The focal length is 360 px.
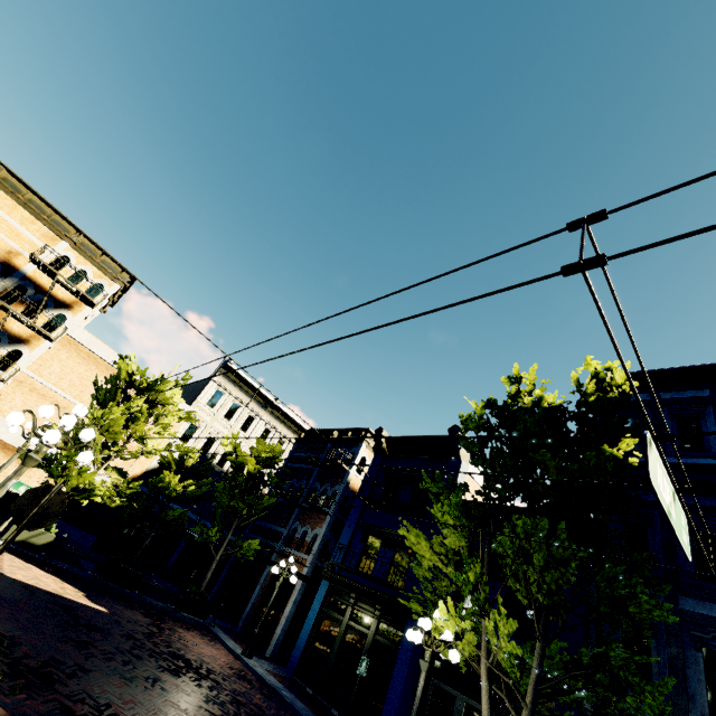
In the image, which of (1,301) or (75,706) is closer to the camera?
(75,706)

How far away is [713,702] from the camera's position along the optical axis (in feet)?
26.7

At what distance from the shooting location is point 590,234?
2.67 meters

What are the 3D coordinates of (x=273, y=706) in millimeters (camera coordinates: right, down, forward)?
(-2503, 10328, 10609)

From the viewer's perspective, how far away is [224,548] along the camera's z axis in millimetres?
17422

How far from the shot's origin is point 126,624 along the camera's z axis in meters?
11.0

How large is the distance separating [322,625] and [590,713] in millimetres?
10089

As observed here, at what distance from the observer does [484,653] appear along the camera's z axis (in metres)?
8.32

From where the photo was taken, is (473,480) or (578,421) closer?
(578,421)

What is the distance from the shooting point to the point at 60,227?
18891 millimetres

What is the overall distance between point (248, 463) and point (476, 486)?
36.6 feet

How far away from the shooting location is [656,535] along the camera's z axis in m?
10.9

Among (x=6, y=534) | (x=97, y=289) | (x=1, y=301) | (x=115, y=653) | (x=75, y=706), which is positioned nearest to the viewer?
(x=75, y=706)

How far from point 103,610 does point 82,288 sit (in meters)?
15.6

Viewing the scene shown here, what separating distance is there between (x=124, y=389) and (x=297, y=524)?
1187cm

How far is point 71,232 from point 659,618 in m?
27.2

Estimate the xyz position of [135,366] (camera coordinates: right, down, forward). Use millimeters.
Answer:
(-10274, 388, 16562)

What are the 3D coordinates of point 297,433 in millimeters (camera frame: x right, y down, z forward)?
(-5253, 6506, 30844)

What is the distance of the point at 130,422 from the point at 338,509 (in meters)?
11.3

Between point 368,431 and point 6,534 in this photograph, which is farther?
point 368,431

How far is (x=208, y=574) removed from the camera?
55.0ft

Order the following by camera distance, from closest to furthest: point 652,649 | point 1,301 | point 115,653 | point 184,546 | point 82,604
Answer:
point 115,653
point 652,649
point 82,604
point 1,301
point 184,546

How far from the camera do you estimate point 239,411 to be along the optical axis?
27.8 metres
